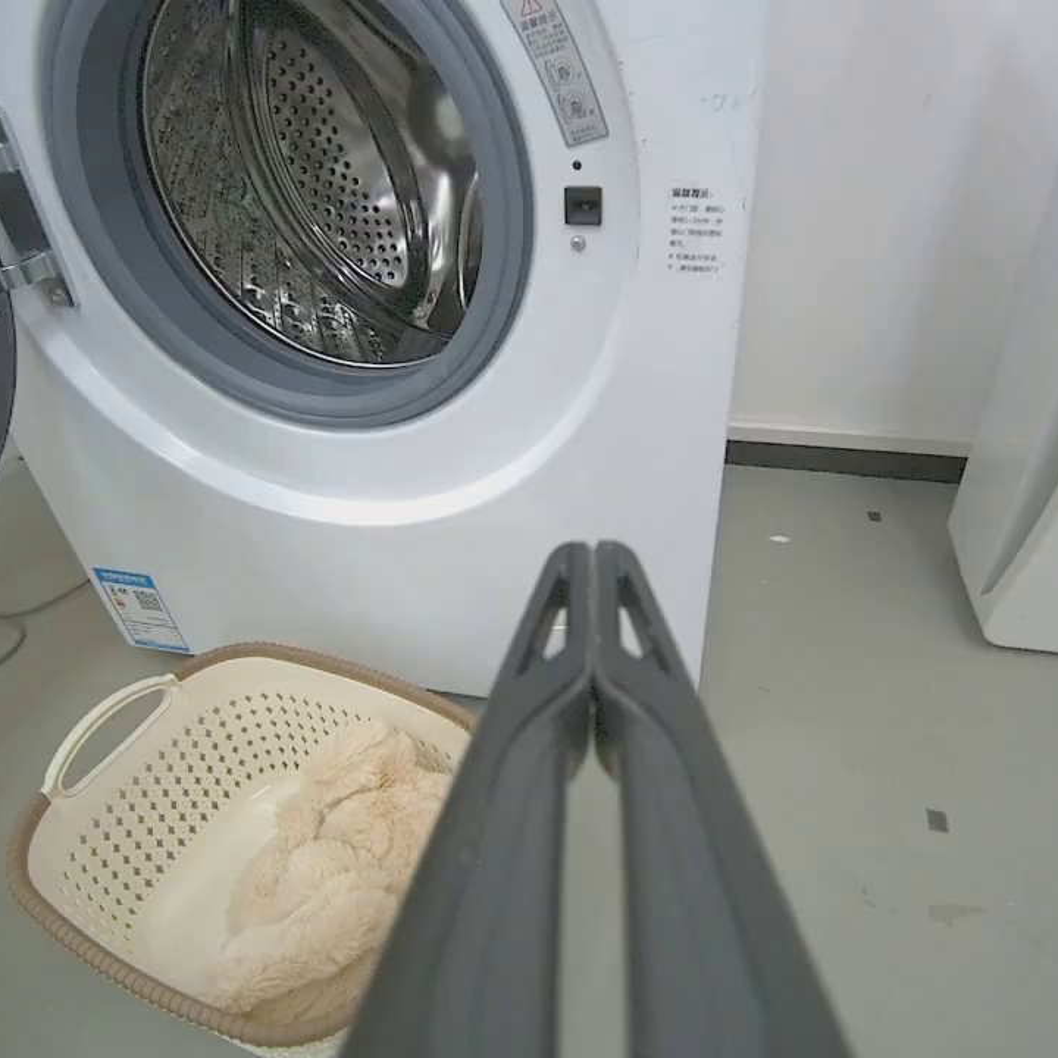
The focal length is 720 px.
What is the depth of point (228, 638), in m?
0.72
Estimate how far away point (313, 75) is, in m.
0.74
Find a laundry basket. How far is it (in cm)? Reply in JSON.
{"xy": [141, 832], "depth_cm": 55.7}
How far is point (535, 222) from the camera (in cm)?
44.4
